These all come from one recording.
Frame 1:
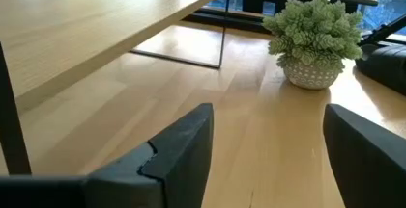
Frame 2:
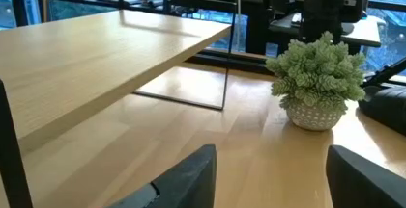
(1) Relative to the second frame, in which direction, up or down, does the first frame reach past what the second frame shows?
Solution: down
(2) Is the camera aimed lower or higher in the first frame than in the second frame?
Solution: lower
